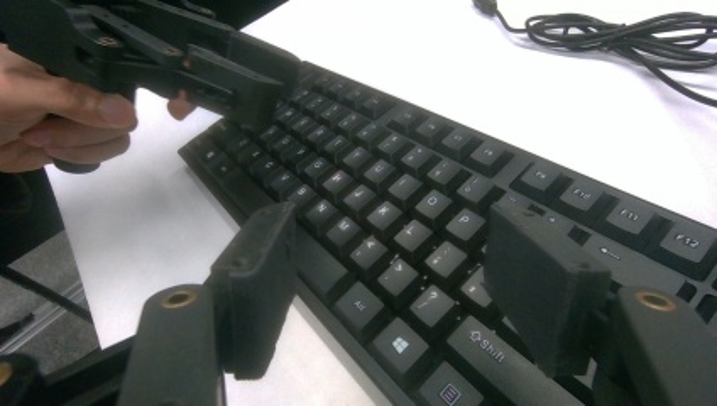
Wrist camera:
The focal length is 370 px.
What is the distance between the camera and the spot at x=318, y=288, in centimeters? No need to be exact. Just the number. 16
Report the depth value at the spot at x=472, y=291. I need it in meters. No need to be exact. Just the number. 0.14
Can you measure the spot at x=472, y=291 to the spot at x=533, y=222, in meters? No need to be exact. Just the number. 0.07
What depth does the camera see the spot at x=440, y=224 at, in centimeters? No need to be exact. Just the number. 17
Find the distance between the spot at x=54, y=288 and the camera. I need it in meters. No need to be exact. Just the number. 1.15
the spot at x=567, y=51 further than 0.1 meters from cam yes
